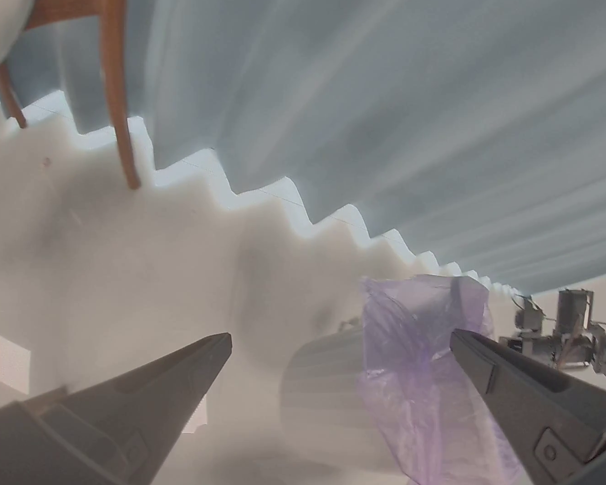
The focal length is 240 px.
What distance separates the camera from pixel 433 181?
0.500 meters

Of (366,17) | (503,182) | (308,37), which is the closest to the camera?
(366,17)

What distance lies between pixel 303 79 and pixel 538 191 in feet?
2.016

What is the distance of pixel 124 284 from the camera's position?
0.406 metres

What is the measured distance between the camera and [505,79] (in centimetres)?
20.0

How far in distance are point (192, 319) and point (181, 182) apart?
0.292 metres

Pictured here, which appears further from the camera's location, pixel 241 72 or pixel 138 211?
pixel 138 211

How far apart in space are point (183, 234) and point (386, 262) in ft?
2.094

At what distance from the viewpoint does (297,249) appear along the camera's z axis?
24.01 inches

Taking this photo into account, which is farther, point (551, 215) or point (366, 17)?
point (551, 215)

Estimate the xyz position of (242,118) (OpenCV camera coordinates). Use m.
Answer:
(-0.111, -0.215, 0.379)

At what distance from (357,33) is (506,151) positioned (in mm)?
388

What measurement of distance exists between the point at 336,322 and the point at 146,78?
711mm

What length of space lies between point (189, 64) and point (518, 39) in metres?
0.437

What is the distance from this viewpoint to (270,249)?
1.861 feet

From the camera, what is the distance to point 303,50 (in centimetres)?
23.6

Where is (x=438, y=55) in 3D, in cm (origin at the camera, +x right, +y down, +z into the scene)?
(17.7, -25.2, 22.5)

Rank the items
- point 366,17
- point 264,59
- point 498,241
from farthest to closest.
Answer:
point 498,241
point 264,59
point 366,17

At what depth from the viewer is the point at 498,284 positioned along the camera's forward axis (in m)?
1.137

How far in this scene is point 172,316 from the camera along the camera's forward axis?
431 millimetres

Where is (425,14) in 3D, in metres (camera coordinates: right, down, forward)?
(0.132, -0.260, 0.171)

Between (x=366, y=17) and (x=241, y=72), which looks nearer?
(x=366, y=17)

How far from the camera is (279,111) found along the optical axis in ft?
1.014
